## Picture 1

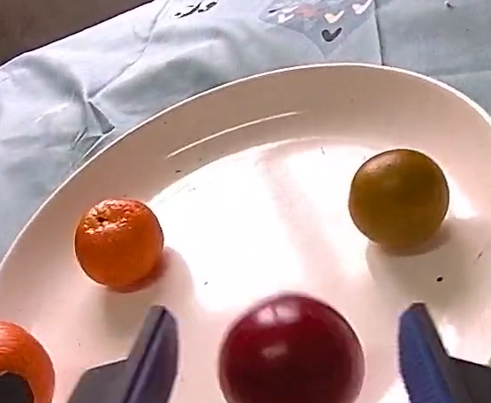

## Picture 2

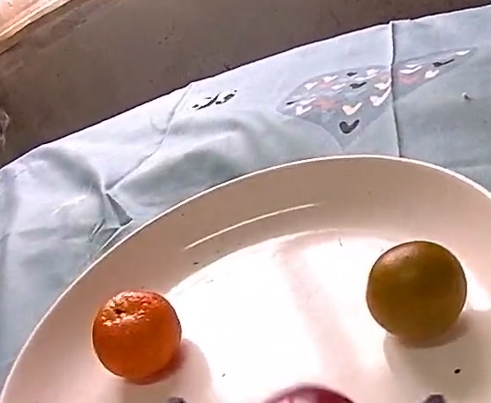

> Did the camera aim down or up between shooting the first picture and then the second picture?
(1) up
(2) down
(1)
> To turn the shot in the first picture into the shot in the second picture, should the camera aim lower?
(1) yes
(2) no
(2)
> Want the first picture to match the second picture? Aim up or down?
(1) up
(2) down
(1)
